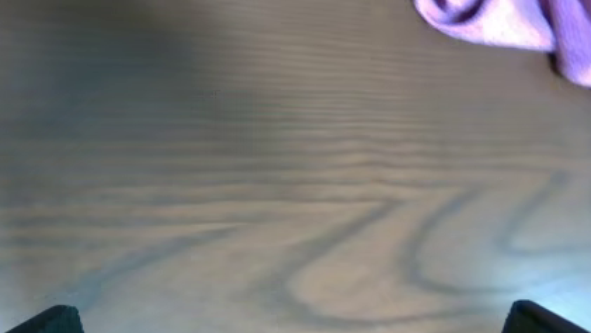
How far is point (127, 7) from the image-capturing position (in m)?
0.219

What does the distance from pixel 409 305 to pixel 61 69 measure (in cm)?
23.7

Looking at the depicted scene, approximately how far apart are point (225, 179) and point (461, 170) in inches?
7.03

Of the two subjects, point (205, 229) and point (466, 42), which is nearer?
point (205, 229)

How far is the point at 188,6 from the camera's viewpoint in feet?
0.771

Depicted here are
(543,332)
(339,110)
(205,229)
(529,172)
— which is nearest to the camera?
(543,332)

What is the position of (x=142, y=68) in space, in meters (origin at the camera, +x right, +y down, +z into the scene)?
(-0.075, -0.048, 0.220)

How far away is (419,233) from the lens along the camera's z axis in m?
0.299

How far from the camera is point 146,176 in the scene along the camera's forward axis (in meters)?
0.216

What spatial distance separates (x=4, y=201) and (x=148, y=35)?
0.327 ft

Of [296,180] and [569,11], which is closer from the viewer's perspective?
[296,180]

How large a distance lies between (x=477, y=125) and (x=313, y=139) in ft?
0.480

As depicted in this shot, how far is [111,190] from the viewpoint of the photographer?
8.14 inches

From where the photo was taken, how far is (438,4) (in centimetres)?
32.5

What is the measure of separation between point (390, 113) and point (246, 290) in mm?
146

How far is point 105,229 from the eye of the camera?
8.02 inches

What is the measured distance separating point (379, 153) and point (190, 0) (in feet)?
0.473

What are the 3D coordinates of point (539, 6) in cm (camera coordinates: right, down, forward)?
(21.0, -13.8, 39.3)

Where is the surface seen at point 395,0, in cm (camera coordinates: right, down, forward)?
(6.8, -11.3, 31.1)

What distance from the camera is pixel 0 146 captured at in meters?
0.186

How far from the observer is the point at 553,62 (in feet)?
1.318

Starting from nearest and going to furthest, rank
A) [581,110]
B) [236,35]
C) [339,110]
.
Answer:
[236,35] → [339,110] → [581,110]

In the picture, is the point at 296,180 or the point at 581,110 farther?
the point at 581,110
